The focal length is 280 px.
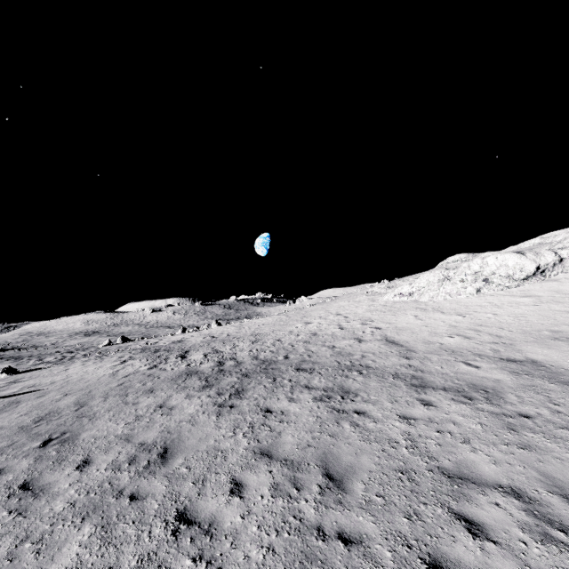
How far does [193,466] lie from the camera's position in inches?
257

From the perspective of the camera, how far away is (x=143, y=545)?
14.9ft

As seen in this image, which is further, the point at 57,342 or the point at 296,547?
the point at 57,342

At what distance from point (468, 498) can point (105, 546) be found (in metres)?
6.17

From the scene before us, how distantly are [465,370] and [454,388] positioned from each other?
1737 mm

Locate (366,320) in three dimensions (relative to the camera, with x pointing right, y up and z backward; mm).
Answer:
(6314, -2765, -21844)

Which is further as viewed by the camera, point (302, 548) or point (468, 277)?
point (468, 277)

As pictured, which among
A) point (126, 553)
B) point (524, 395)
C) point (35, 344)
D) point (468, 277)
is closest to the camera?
point (126, 553)

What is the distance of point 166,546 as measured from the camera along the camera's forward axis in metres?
4.51

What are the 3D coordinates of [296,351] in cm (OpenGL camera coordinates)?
(69, -387, -1642)

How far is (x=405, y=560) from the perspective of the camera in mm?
4031

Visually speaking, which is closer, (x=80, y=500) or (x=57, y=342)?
(x=80, y=500)

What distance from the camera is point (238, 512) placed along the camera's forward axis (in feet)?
16.7

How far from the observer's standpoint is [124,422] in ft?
30.0

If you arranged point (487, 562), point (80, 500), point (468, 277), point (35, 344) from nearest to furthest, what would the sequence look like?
point (487, 562) < point (80, 500) < point (468, 277) < point (35, 344)

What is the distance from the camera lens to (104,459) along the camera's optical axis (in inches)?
279

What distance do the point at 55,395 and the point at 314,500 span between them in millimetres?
13506

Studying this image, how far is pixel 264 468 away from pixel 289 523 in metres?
1.55

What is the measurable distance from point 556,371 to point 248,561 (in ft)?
35.5

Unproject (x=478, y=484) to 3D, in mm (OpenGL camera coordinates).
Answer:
(3625, -3741, -5309)

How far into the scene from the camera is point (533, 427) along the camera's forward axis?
6.72m

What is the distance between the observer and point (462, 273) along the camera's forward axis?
21047 mm

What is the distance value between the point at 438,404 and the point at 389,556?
5126 mm
